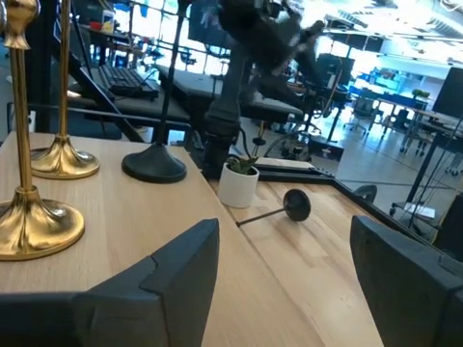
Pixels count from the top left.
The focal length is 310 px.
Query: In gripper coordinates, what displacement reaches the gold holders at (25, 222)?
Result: Left: 6.3in; down: 1.7in; forward: 3.2in.
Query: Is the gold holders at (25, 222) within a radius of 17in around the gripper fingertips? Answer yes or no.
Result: Yes.
